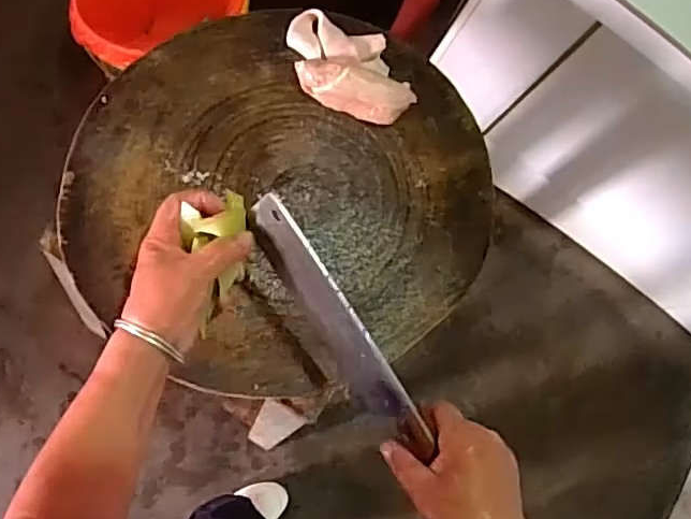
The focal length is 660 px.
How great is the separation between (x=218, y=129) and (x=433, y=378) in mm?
1023

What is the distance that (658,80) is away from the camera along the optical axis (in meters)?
0.89

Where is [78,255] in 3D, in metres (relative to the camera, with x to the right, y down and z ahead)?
(-0.233, -0.009, 0.552)

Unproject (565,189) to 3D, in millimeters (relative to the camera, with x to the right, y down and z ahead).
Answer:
(467, -160, 1350)

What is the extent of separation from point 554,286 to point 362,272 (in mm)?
1097

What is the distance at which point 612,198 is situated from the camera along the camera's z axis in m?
1.29

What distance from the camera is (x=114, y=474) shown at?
1.356 feet

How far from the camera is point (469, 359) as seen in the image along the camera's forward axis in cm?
151.7

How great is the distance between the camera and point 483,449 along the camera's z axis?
17.31 inches

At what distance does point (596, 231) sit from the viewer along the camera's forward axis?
4.724 ft

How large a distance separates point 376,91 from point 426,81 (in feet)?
0.31

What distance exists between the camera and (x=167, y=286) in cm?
46.2

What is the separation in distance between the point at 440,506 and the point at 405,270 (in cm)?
24.4

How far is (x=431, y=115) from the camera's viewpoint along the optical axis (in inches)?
25.90

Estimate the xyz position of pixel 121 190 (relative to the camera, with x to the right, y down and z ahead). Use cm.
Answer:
(-19.7, -6.6, 56.7)

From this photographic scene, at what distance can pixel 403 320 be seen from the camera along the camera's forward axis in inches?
23.76
